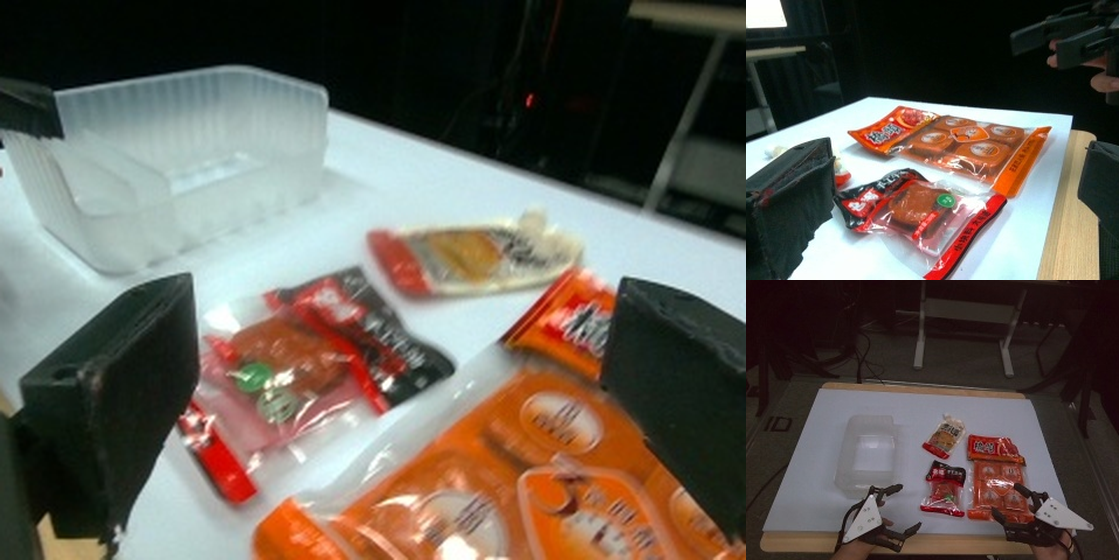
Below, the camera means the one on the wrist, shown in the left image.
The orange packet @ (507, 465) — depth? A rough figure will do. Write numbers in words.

Twenty-two centimetres.

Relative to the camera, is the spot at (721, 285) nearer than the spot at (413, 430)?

No.

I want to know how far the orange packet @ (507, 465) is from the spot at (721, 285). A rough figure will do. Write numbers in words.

Twenty-nine centimetres.

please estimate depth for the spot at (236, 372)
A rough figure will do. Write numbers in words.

Twenty-five centimetres.

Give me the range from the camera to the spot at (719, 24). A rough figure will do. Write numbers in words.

One hundred five centimetres.

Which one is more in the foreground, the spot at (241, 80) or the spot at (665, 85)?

The spot at (241, 80).

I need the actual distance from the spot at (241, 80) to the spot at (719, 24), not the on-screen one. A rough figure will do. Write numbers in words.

One hundred five centimetres.

